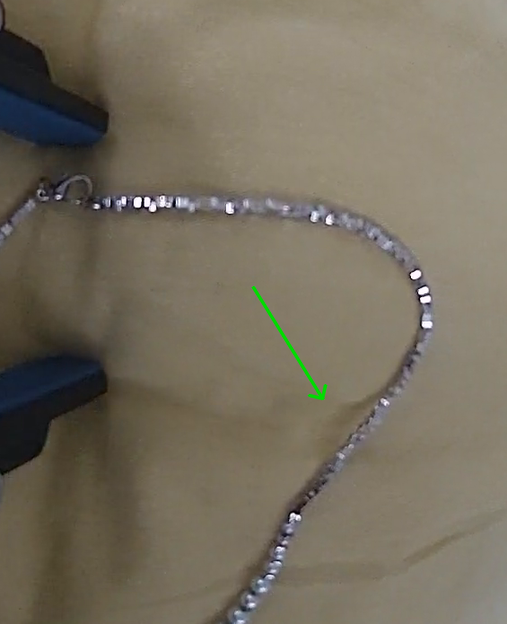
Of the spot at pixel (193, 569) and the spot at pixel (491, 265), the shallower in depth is the spot at pixel (193, 569).
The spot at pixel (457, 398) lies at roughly 0.14 m from the camera.
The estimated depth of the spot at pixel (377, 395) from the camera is 0.13 m.
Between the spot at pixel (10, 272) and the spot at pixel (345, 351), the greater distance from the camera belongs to the spot at pixel (345, 351).
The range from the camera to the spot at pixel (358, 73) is 0.11 m.
